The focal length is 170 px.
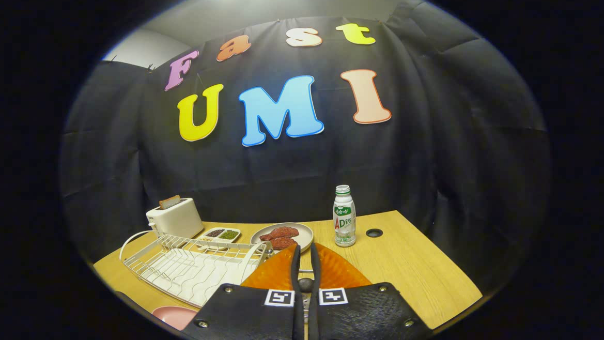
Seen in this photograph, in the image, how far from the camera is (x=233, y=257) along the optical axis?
383 mm

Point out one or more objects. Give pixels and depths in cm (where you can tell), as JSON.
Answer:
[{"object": "wooden table", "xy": [426, 274], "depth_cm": 21.6}, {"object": "white drink bottle", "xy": [344, 218], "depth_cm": 40.8}, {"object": "two-compartment dish", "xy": [221, 234], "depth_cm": 54.0}, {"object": "white wire dish rack", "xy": [187, 266]}, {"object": "pink plate", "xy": [173, 317]}, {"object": "white toaster", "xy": [175, 218], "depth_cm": 46.8}]

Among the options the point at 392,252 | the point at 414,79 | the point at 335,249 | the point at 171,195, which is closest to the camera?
the point at 392,252

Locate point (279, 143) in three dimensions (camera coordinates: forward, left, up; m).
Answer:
(0.657, 0.090, 0.121)

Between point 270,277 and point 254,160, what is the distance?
0.630 m

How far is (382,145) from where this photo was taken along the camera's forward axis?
24.46 inches

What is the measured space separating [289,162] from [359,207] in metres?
0.352

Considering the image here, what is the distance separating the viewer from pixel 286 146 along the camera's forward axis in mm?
655

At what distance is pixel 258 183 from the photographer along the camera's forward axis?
0.683 meters

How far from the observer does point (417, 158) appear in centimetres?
61.8

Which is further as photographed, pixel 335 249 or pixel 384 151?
pixel 384 151

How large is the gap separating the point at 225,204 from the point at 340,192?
0.550 metres

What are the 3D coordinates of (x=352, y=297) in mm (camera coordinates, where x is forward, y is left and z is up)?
(55, -23, -68)

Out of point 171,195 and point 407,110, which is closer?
point 407,110

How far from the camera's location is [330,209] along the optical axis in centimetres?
65.7

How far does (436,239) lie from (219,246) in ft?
2.988

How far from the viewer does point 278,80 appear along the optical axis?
63.4cm

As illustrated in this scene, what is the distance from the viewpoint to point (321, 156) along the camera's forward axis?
644 millimetres
